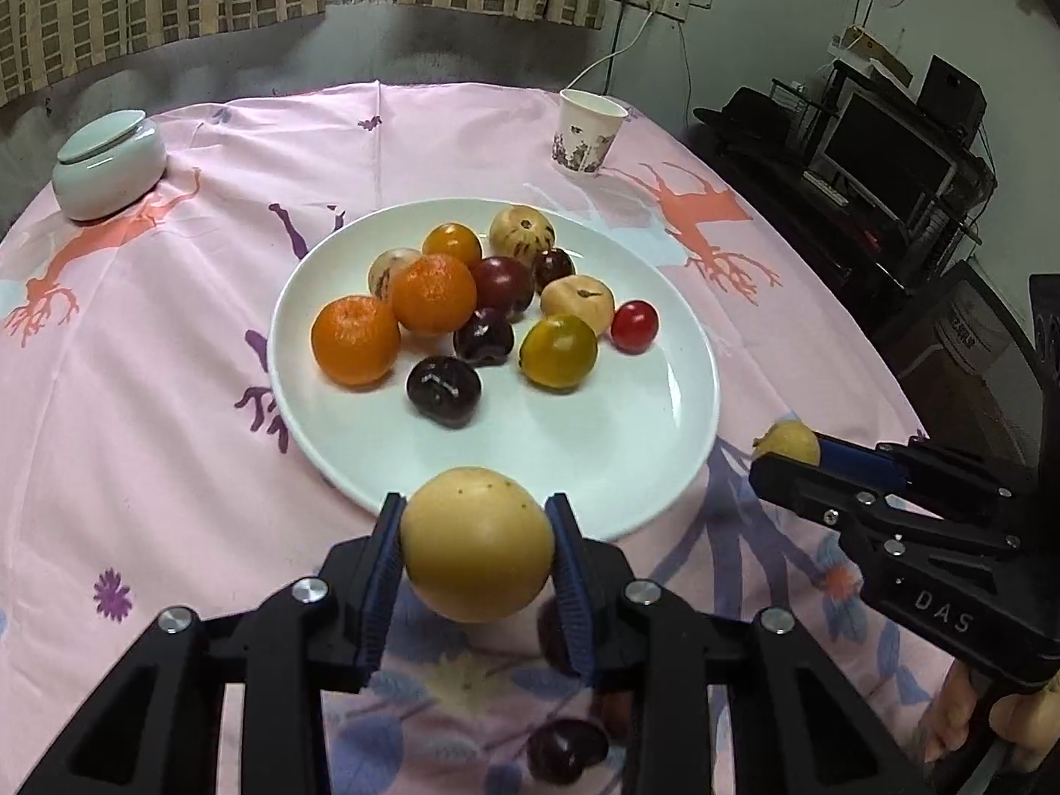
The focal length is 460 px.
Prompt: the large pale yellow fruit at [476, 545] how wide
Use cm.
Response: About 3.4 cm.

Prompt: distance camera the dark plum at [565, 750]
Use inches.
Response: About 5.2 in.

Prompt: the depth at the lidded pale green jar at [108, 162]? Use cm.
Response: About 30.0 cm.

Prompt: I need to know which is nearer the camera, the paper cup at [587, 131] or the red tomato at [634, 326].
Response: The red tomato.

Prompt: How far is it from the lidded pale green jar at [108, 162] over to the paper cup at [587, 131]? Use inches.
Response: About 18.7 in.

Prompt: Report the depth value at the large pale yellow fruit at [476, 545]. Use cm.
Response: About 9.2 cm.

